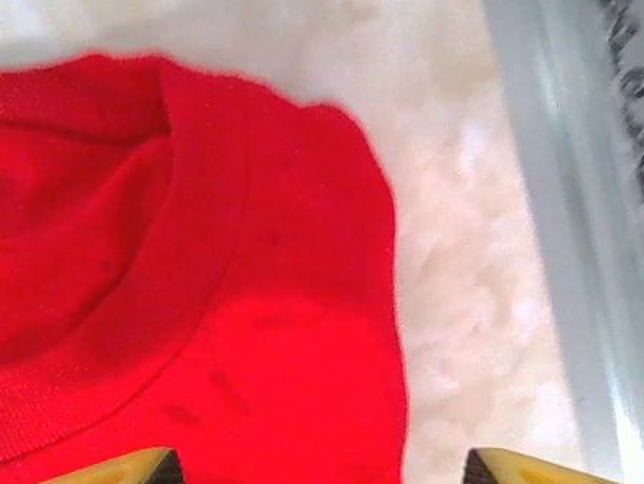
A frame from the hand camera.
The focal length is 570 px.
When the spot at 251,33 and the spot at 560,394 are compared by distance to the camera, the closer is the spot at 251,33.
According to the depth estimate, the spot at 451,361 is 0.181 metres from the camera.
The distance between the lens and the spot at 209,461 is 0.146 metres.
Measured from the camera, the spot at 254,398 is 0.149 metres away.
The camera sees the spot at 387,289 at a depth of 0.163 metres.
